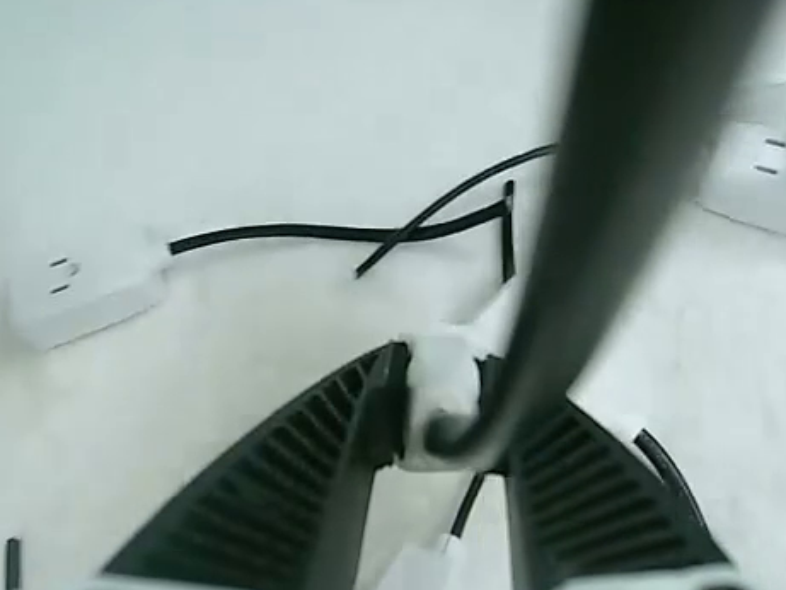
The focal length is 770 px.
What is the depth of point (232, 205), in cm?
28.1
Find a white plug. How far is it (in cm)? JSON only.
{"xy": [75, 292], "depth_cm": 26.0}
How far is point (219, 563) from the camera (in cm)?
8.2
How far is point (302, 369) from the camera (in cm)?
24.4
